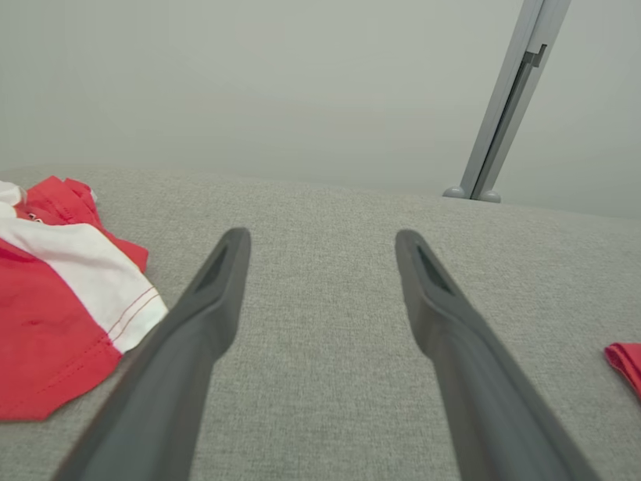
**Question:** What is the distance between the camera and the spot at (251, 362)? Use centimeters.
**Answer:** 21 cm

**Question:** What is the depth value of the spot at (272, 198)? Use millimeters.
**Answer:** 367 mm

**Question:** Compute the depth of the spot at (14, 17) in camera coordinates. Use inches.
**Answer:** 22 in

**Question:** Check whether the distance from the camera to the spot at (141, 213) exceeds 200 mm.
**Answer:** yes

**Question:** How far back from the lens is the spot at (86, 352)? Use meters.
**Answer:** 0.20 m

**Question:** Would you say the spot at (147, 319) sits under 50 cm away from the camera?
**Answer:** yes

